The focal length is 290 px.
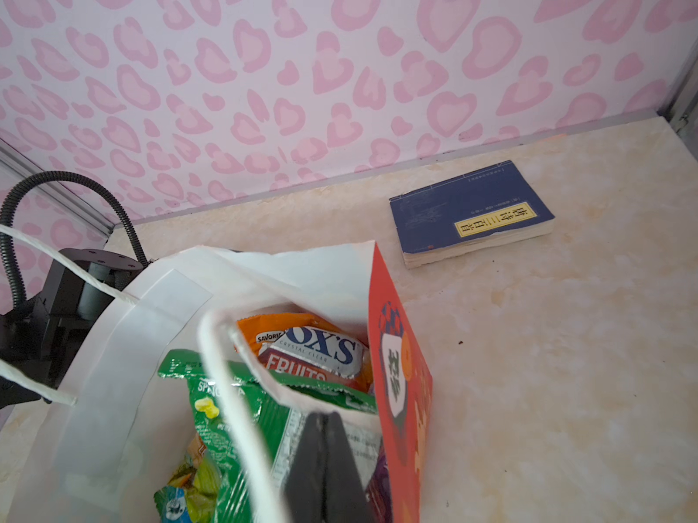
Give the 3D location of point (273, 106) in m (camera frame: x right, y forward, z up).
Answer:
(-0.132, 0.495, 0.249)

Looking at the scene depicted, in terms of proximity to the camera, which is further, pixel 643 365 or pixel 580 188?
pixel 580 188

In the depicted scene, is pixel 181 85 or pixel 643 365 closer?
pixel 643 365

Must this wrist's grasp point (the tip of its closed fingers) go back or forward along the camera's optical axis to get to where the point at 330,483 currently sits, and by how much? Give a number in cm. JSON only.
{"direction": "back", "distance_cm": 2.8}

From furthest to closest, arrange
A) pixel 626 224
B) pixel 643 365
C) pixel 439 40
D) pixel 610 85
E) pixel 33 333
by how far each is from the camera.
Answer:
pixel 610 85 → pixel 439 40 → pixel 626 224 → pixel 643 365 → pixel 33 333

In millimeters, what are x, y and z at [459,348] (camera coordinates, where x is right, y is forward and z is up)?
(128, 360, -96)

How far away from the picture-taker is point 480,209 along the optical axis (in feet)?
1.42

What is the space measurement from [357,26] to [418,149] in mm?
216

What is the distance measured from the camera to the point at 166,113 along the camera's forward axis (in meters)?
0.51

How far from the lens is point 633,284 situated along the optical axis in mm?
348

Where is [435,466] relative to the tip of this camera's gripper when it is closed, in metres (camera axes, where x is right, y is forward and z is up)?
(0.097, 0.213, -0.144)

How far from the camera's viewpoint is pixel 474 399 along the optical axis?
32.9cm

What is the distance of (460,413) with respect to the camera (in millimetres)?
326

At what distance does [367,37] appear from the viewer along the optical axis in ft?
1.35

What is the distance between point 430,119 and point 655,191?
0.971 ft

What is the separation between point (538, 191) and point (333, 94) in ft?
1.09

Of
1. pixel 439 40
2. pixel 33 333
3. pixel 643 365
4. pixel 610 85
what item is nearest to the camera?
pixel 33 333

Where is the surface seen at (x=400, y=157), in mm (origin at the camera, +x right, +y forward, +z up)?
(94, 565, 183)

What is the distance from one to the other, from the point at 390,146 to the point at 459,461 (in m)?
0.46

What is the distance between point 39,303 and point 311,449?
1.000 feet

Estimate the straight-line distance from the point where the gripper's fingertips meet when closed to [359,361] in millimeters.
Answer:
140

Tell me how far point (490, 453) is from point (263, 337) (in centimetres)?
25.2

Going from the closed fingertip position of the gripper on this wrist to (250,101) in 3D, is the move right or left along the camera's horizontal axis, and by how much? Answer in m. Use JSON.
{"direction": "left", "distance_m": 0.159}

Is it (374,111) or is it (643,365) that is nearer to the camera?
(643,365)

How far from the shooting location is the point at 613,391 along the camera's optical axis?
305mm

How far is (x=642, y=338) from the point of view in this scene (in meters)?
0.32

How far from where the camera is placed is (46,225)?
650 mm
